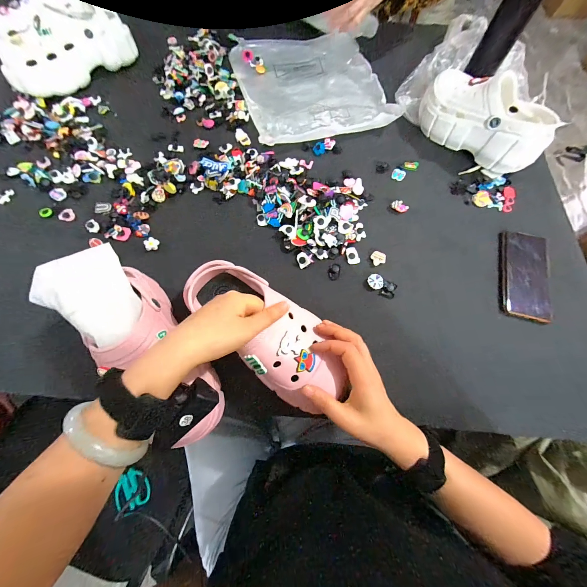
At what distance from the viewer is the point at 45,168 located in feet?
1.600

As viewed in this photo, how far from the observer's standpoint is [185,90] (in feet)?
1.873

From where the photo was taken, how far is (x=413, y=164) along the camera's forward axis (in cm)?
50.2

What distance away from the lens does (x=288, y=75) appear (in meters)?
0.598

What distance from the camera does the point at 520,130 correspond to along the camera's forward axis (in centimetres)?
42.3

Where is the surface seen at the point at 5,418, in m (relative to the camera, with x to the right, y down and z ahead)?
(-0.811, 0.351, 0.702)

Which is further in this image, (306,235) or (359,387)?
(306,235)

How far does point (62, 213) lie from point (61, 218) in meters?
0.011

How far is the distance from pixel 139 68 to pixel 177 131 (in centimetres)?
24.2

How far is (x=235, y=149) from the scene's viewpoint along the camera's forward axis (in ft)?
1.702

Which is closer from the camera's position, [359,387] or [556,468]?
[359,387]

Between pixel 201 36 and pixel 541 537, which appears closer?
pixel 541 537

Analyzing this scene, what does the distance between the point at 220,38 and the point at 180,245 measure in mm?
588

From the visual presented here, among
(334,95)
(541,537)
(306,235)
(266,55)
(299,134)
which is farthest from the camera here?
(266,55)

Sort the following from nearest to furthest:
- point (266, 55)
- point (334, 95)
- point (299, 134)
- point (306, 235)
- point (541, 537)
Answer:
point (541, 537)
point (306, 235)
point (299, 134)
point (334, 95)
point (266, 55)

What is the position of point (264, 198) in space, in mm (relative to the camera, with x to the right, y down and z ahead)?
(-54, -175, 459)

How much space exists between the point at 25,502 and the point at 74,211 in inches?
18.23

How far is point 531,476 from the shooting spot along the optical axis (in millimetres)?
630

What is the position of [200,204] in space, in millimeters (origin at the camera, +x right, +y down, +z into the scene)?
(-178, -171, 477)

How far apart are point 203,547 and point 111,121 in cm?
85.2

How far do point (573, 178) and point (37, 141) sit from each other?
2424mm

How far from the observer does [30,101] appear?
0.549 meters

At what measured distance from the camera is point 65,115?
531 mm
